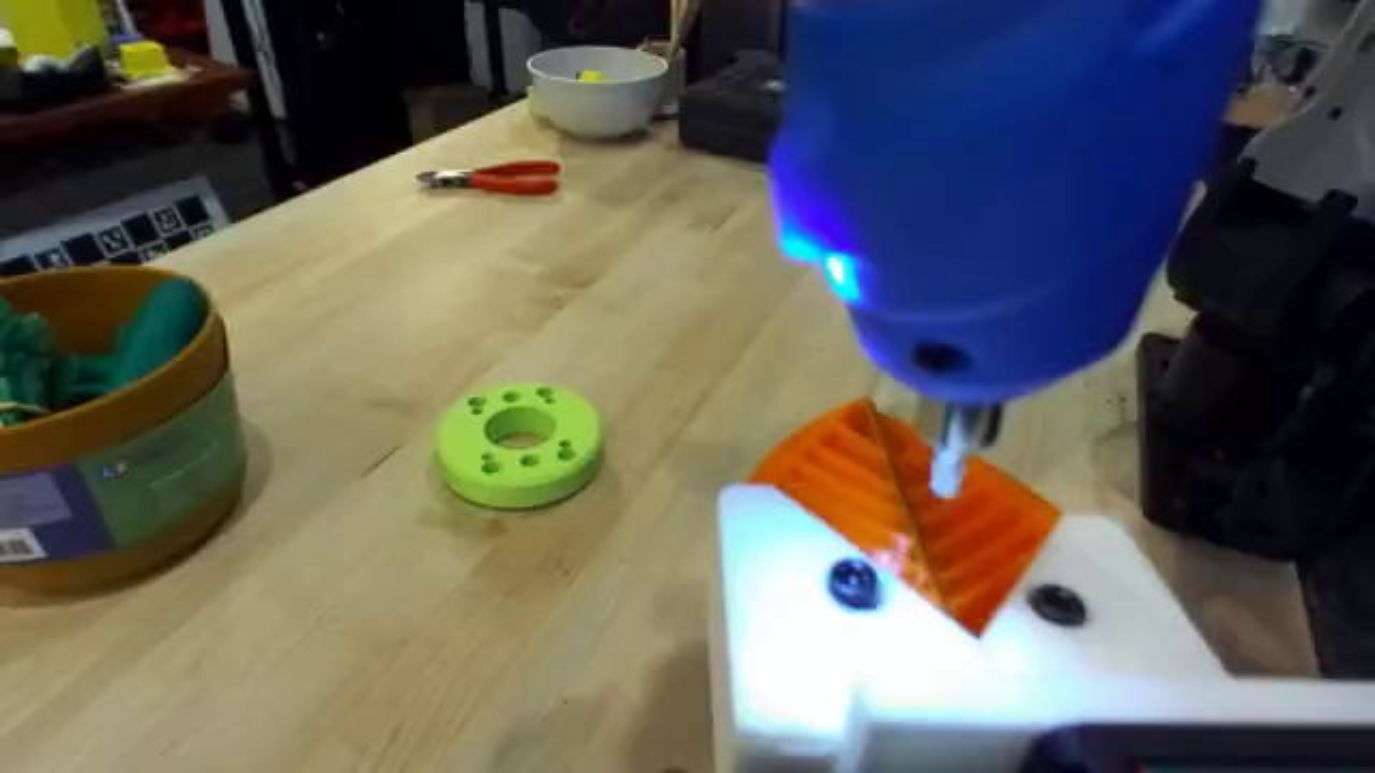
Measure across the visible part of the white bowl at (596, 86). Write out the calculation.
True span ≈ 14.4 cm
Edges: (529, 92), (664, 92)
Span in the image = 664 − 529 = 135 px
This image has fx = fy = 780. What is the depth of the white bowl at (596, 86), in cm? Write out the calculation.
Depth = focal length × true span / span in the image = 780 × 14.4 / 135 = 83.2 cm
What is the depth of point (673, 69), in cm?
93.1
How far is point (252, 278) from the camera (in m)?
0.590
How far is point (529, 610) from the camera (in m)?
0.350
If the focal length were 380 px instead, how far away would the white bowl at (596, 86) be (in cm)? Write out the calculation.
Depth = focal length × true span / span in the image = 380 × 14.4 / 135 = 40.5 cm
